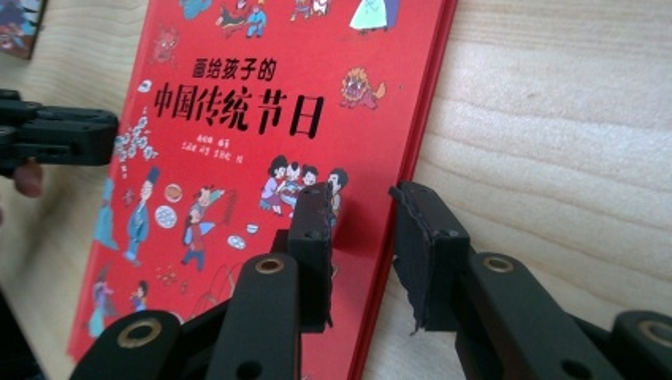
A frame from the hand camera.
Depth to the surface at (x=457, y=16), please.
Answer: About 0.111m.
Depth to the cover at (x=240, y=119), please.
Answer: About 0.147m.
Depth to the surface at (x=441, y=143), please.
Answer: About 0.110m.
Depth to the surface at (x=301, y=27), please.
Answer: About 0.122m.
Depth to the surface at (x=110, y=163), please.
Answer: About 0.201m.
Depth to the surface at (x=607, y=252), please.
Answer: About 0.085m.
